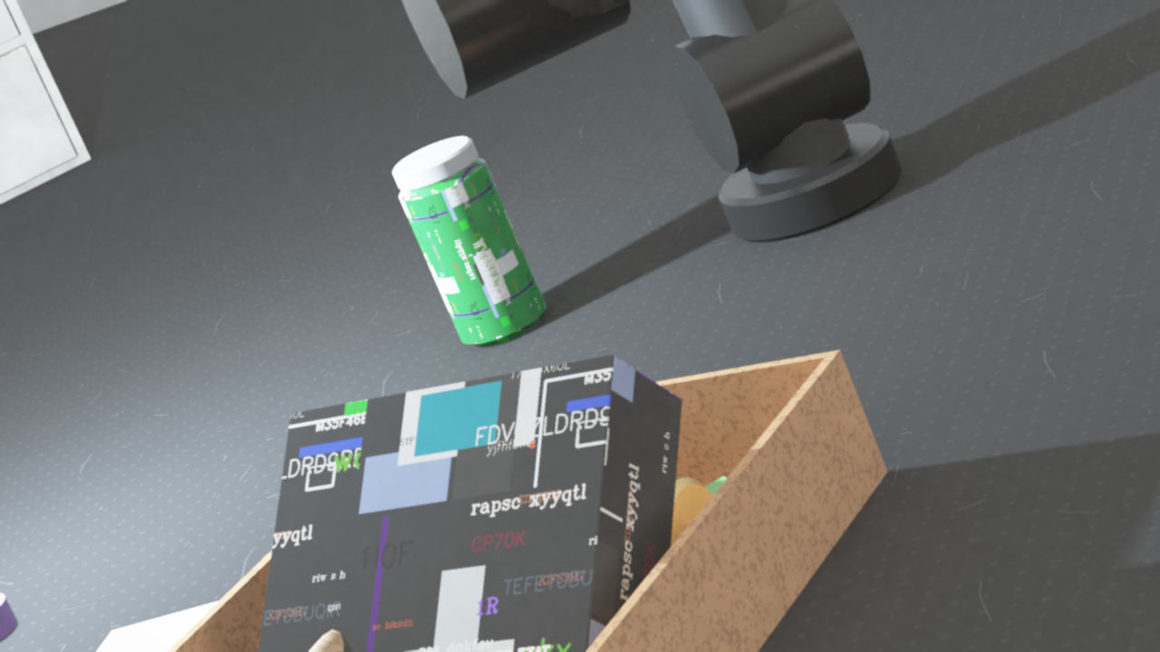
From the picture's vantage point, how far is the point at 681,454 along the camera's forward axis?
4.904 feet

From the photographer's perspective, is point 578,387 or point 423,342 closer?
point 578,387

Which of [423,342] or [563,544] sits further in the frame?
[423,342]

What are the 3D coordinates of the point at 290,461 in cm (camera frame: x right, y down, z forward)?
(-15.3, 7.2, 141.8)

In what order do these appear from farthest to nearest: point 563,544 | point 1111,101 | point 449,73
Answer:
1. point 1111,101
2. point 449,73
3. point 563,544

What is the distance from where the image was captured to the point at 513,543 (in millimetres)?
1307

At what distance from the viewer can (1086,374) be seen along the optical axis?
4.796 ft

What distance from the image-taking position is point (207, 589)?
1.687m

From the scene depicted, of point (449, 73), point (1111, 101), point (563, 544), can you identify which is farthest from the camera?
point (1111, 101)

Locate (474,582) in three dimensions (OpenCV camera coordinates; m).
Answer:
(-0.052, 0.126, 1.312)

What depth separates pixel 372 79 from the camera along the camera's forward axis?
9.820ft

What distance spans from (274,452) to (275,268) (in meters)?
0.507

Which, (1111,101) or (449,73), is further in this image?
(1111,101)

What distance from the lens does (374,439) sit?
54.62 inches

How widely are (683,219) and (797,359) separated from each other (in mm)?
602

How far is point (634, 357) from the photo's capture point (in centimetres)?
177.8

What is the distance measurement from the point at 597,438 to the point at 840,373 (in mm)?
178

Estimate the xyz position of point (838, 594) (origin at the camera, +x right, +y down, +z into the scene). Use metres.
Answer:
(0.129, 0.133, 1.330)

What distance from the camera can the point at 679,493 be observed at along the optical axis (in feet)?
4.442

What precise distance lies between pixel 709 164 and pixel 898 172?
0.268 meters

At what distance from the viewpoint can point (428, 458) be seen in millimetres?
1360

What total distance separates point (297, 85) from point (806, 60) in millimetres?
1368

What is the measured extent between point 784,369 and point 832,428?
0.168ft
